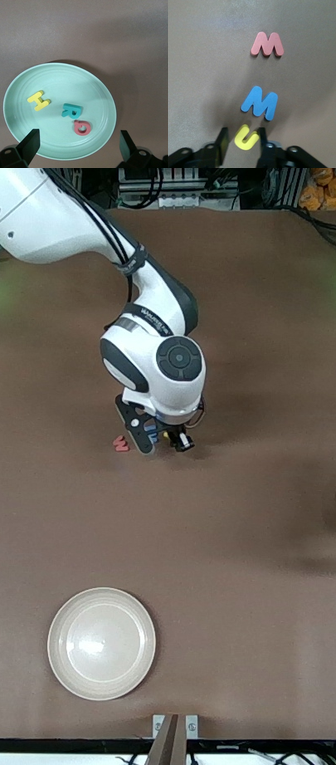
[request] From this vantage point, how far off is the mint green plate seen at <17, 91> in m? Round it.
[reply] 0.24 meters
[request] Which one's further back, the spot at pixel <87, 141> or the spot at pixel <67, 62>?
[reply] The spot at pixel <87, 141>
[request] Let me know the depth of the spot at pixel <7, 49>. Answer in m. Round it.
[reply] 0.23 meters
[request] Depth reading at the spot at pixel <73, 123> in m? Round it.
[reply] 0.27 meters
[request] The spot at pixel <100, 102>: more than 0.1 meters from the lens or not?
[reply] Yes
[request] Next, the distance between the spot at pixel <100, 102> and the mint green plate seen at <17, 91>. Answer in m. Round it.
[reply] 0.15 meters
